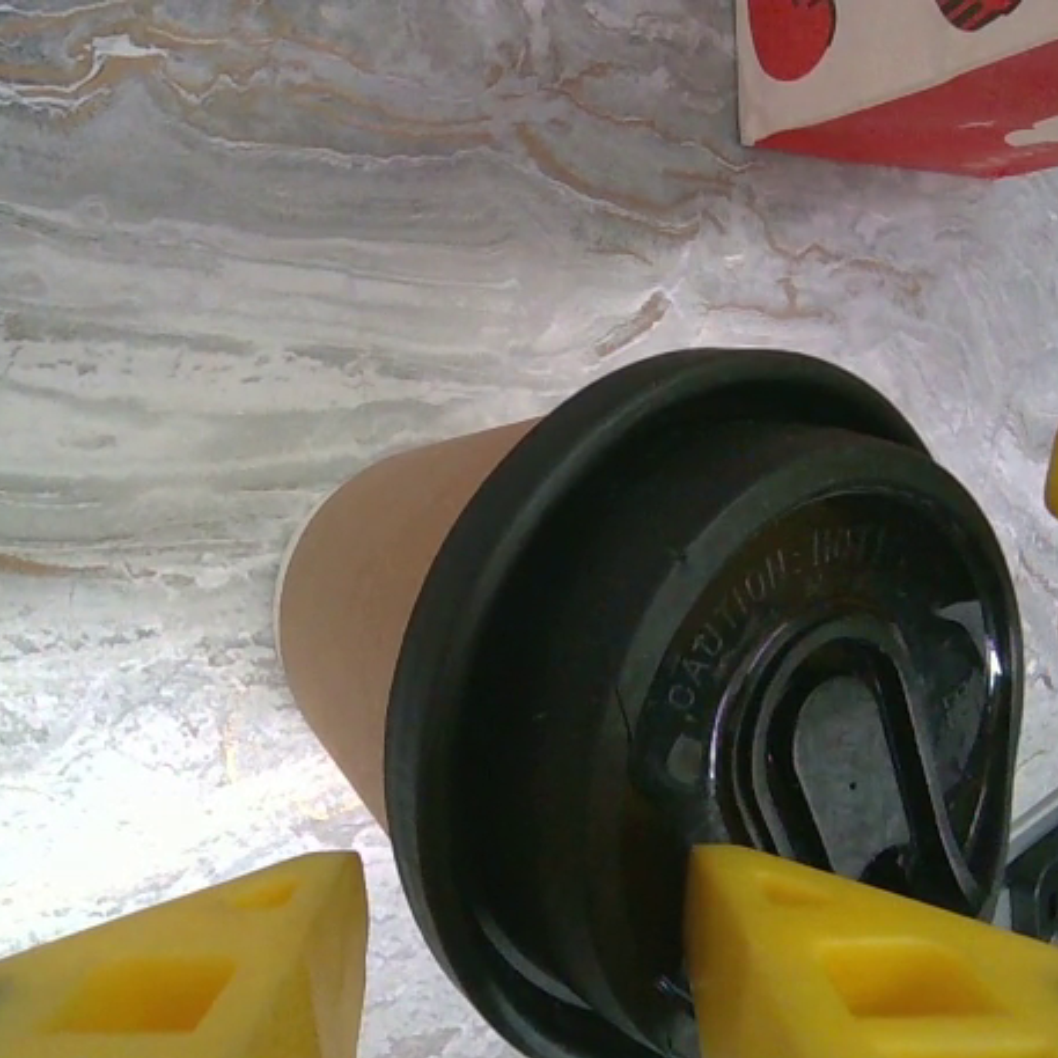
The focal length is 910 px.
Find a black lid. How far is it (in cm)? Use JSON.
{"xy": [714, 614], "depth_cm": 8.6}
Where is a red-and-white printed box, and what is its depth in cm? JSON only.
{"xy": [961, 86], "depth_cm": 17.9}
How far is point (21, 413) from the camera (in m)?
0.148
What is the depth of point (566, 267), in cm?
19.9
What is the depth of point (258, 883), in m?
0.082
